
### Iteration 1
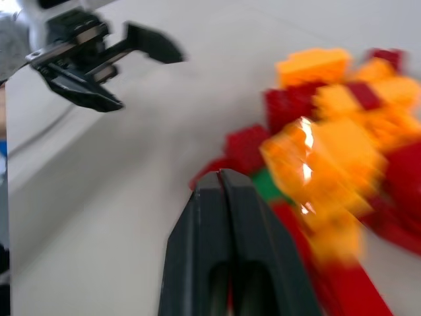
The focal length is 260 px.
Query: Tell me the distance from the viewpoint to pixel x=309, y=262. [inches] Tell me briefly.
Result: Roughly 5.1 inches from the viewpoint.
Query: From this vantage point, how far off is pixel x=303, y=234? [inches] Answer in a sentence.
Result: It's roughly 5.2 inches from the lens.
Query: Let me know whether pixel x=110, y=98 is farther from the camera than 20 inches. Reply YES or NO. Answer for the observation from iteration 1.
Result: NO.

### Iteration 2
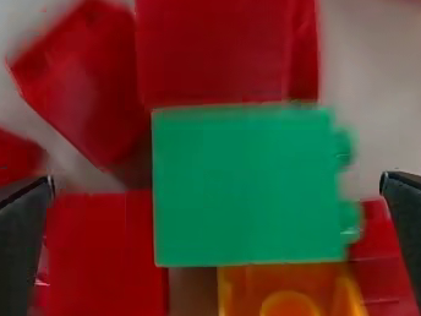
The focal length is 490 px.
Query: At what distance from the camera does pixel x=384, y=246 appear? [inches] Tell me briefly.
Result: Close to 4.3 inches.
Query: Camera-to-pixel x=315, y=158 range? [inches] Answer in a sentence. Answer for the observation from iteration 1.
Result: It's roughly 5.1 inches from the lens.
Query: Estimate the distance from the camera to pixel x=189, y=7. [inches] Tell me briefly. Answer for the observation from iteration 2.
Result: 4.0 inches.
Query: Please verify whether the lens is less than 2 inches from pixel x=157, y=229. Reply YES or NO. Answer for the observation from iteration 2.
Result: NO.
